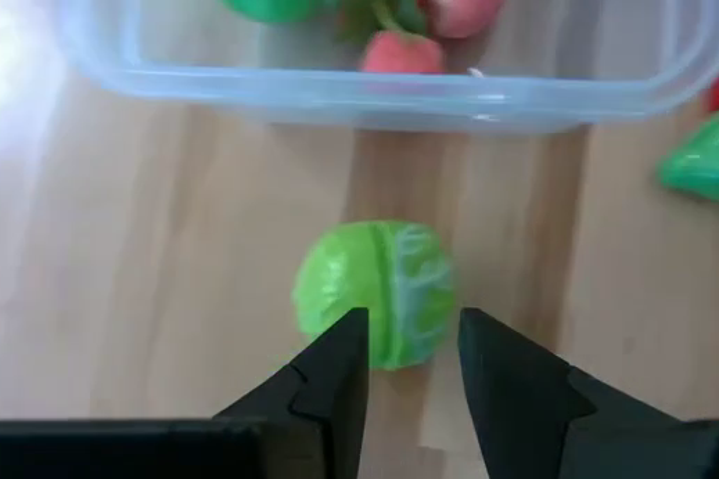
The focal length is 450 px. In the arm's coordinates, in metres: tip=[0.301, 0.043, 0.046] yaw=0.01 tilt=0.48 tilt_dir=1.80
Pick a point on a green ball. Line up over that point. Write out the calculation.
Green ball: at (376, 267)
Where the gripper would land: (426, 327)
Error right in the picture ≈ -0.015 m
Error up in the picture ≈ 0.018 m
Picture right, in the arm's axes = (cos(yaw), sin(yaw)) = (cos(0.01), sin(0.01)) = (1.000, 0.010)
Picture up, in the arm's axes = (-sin(yaw), cos(yaw)) = (-0.010, 1.000)
Move = error right × picture right + error up × picture up = -0.015 × (1.000, 0.010) + 0.018 × (-0.010, 1.000) = (-0.015, 0.018) m
Target = tip + move = (0.301, 0.043) + (-0.015, 0.018) = (0.286, 0.061) m
Length of the move = √((-0.015)² + 0.018²) = 0.023 m
Already lined up (within 0.02 m)? 0.023 ≥ 0.02, so no
